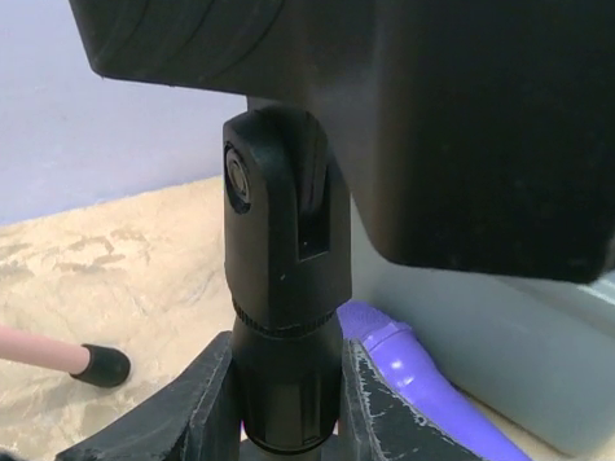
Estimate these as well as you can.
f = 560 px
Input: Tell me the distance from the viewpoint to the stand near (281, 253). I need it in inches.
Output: About 3.8 in
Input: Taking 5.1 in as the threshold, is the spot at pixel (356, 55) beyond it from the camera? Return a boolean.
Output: False
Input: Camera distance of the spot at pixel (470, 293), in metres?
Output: About 0.235 m
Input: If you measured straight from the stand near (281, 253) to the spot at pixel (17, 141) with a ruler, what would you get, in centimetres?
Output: About 33.2 cm
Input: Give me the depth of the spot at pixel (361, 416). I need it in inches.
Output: About 3.5 in
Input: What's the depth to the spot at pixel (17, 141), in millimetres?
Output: About 367 mm
